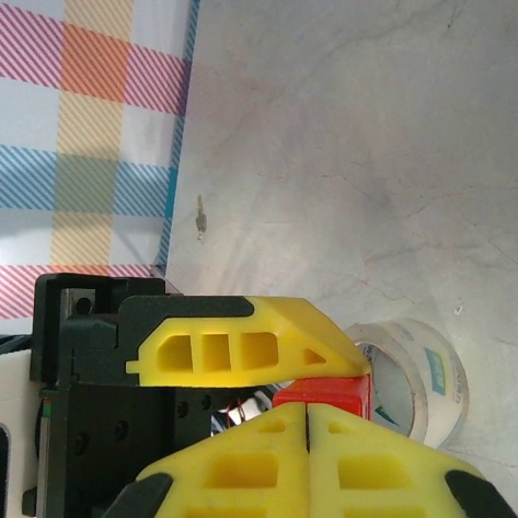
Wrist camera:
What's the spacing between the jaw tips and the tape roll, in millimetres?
199

